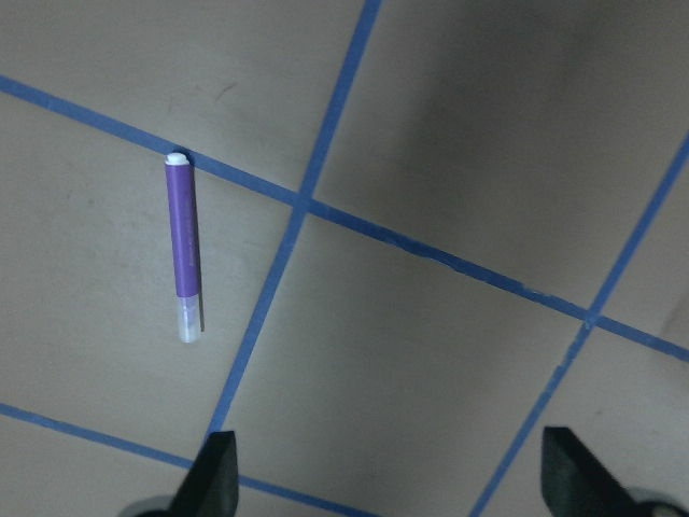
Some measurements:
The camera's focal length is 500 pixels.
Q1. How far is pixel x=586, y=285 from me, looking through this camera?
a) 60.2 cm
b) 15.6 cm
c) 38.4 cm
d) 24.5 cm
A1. c

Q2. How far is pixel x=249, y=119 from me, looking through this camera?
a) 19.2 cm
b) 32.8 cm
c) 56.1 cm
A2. b

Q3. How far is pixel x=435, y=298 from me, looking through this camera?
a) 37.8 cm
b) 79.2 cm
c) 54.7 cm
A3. a

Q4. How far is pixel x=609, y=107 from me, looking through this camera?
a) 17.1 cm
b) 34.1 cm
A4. b

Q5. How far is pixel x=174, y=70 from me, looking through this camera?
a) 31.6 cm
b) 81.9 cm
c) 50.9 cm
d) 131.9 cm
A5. a

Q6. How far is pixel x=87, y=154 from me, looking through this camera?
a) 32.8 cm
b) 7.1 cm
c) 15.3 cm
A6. a

